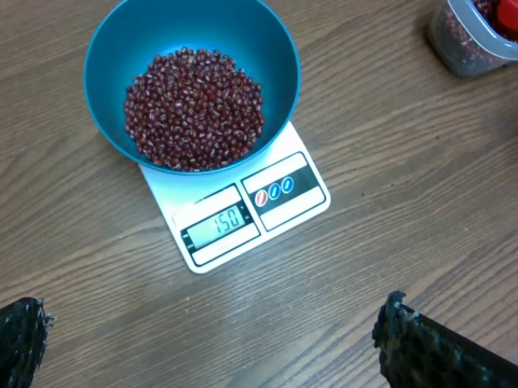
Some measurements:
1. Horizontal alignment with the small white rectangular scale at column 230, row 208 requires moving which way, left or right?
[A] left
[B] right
[B]
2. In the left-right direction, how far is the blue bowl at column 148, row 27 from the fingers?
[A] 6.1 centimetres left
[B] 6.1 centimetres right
[A]
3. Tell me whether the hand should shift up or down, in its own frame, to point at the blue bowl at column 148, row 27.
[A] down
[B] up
[B]
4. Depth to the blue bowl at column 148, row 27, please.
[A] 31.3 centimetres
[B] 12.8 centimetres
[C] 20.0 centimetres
[A]
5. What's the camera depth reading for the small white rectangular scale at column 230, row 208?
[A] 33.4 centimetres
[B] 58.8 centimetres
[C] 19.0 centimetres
[A]
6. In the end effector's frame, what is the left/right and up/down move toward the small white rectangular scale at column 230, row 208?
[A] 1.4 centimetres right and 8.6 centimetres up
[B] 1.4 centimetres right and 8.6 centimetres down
[B]
